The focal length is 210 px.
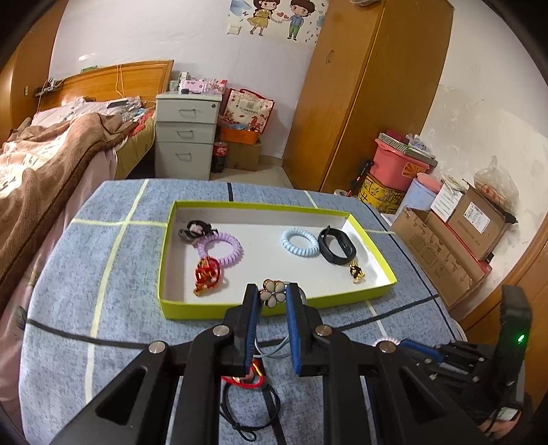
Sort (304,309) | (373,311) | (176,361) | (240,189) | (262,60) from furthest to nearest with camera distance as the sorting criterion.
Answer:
(262,60) → (240,189) → (373,311) → (304,309) → (176,361)

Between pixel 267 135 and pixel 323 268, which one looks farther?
pixel 267 135

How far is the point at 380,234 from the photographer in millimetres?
374

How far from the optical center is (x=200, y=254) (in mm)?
227

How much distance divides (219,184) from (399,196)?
3.376 ft

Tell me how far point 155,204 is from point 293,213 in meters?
0.211

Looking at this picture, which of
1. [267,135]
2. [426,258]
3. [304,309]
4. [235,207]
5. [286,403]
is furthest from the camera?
[267,135]

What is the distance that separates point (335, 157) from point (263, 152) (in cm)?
87.9

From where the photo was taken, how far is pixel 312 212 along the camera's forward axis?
319 mm

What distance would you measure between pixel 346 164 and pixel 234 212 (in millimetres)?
957

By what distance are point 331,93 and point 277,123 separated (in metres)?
0.686

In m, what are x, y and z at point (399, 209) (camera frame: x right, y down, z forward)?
(0.695, -0.143, 0.982)

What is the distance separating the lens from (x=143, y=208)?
270mm

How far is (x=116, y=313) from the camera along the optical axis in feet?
0.492

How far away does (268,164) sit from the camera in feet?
5.917

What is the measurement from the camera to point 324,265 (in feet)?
0.889

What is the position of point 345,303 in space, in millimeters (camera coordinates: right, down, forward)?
(85, 77, 223)

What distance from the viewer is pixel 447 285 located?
1.628 feet

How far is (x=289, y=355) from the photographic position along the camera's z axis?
0.170 metres

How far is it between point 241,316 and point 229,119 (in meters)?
1.560

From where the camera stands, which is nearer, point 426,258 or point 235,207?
point 235,207

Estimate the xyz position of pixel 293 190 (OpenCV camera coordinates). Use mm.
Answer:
(44, -88, 408)

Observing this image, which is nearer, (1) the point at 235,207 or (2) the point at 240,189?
(1) the point at 235,207
